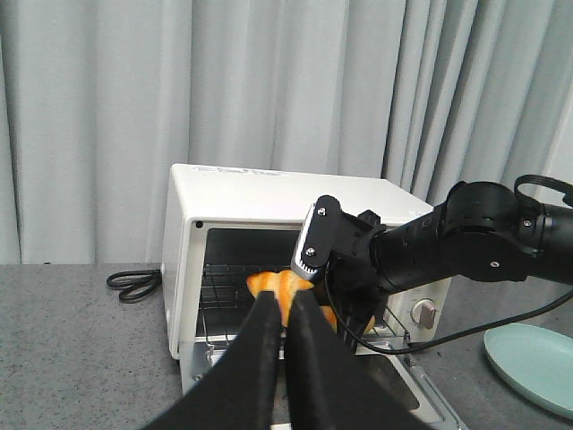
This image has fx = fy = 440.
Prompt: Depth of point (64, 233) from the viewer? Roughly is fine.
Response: 69 centimeters

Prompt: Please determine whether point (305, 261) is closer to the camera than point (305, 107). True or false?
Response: true

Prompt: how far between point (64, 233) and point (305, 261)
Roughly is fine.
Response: 48 centimeters

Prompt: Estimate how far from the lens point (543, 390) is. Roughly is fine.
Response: 59 centimeters

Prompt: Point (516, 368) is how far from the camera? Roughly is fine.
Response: 63 centimeters

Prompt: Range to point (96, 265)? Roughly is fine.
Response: 72 centimeters

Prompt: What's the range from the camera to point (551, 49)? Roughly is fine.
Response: 90 centimeters

